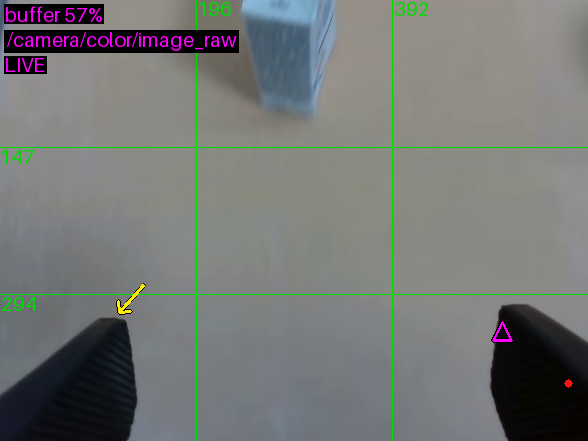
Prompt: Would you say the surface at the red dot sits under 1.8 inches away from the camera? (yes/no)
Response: No

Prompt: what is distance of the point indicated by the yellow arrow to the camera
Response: About 13.4 inches

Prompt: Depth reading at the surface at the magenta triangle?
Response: About 4.5 inches

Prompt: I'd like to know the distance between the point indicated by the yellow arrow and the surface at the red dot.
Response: About 11.4 inches

